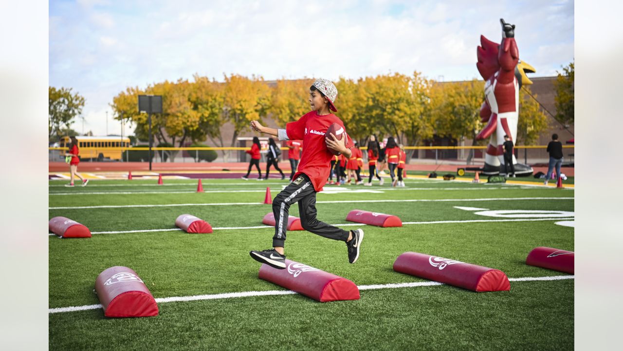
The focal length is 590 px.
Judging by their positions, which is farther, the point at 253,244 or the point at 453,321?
the point at 253,244

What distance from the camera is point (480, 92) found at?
57.6m

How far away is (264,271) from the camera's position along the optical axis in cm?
642

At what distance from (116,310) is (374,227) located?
645 cm

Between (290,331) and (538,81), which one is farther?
(538,81)

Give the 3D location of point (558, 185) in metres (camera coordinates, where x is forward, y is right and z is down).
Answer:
(21.39, 8.94, 0.38)

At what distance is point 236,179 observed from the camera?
27625 millimetres

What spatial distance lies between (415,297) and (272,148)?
20686mm

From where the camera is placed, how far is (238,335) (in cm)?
447

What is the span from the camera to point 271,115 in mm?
79375

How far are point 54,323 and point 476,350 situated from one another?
3263 mm

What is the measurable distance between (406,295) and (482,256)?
254cm

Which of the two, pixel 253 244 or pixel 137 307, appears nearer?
pixel 137 307

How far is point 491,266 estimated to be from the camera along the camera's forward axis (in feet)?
23.4

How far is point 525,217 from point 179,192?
1078 cm

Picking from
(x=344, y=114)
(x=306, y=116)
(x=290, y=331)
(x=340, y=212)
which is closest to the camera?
(x=290, y=331)

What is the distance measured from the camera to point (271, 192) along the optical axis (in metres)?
19.6

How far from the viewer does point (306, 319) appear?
192 inches

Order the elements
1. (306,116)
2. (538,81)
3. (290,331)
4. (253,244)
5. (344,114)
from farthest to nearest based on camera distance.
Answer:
(538,81)
(344,114)
(253,244)
(306,116)
(290,331)

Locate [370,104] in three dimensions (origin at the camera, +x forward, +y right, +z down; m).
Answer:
(58.19, 5.81, -6.96)

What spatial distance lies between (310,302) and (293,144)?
18876 mm

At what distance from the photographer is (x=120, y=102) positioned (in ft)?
217

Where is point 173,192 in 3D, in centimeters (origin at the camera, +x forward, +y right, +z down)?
(1886, -439, 53)
